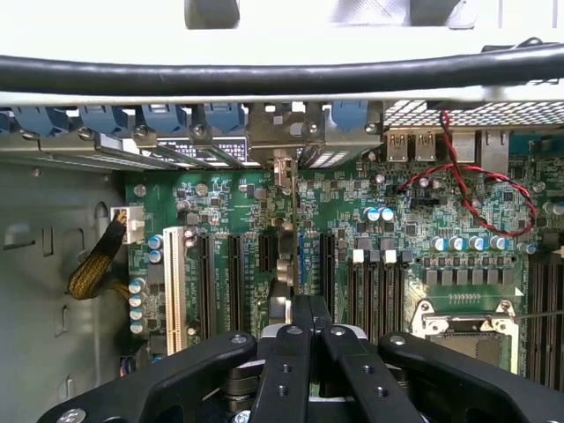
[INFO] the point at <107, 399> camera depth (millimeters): 77
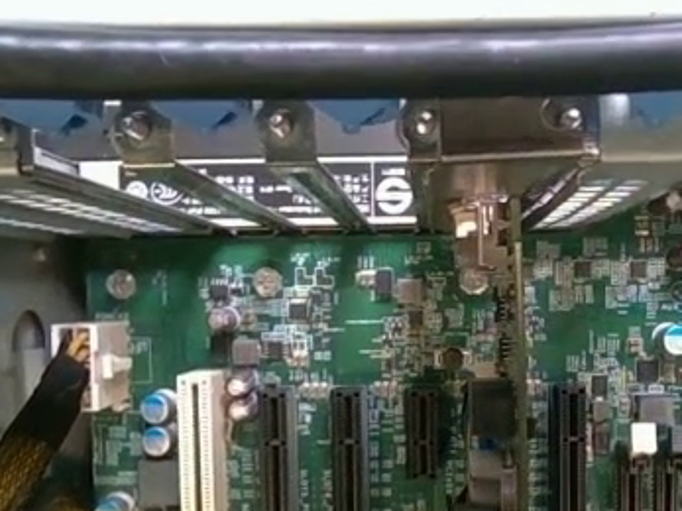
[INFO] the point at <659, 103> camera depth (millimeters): 99
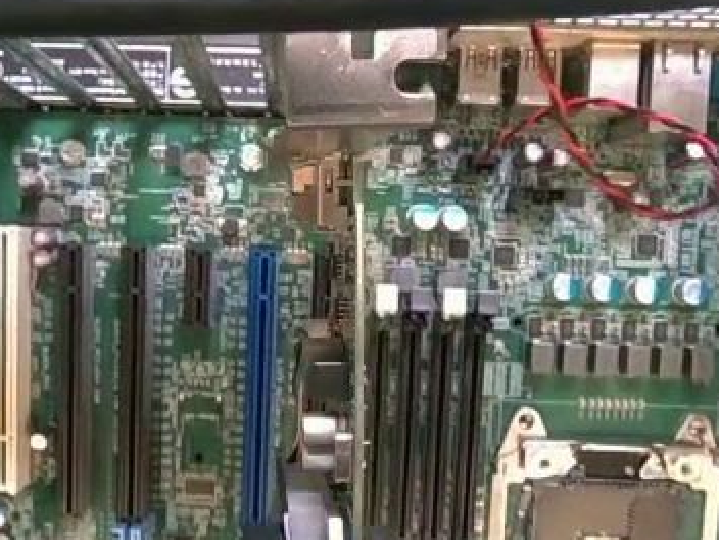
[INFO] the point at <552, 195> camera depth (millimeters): 260
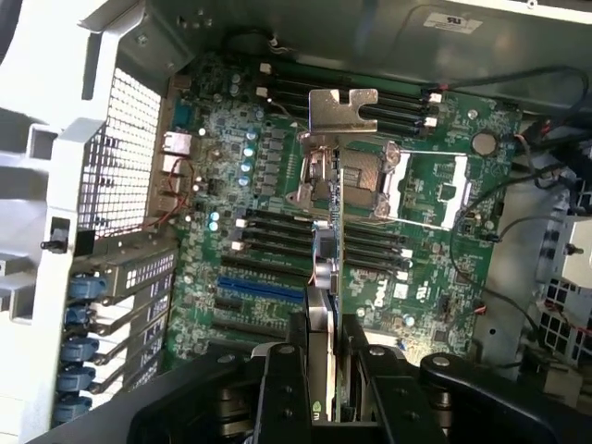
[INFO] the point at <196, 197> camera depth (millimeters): 335
